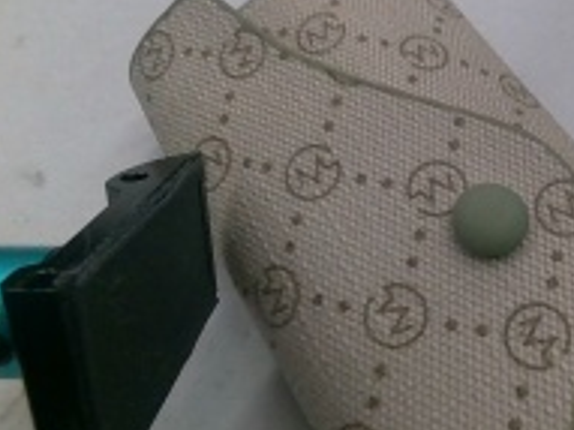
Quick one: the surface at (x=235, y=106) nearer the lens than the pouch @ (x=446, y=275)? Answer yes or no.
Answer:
no
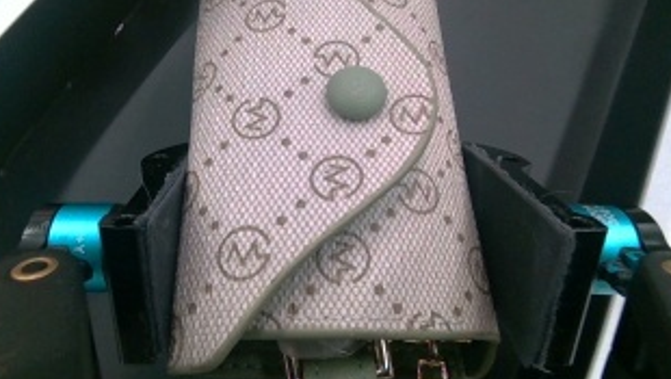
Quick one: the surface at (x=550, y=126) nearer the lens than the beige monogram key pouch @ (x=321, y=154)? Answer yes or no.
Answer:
no
